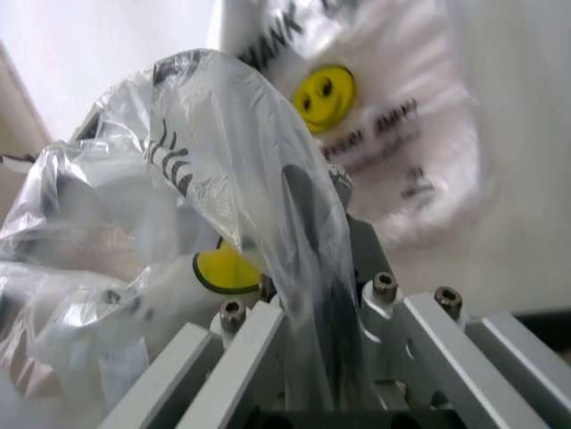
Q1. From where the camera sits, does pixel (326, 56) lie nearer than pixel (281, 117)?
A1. No

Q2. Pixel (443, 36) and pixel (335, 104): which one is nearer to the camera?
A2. Pixel (443, 36)

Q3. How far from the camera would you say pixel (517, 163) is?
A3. 35.2 cm

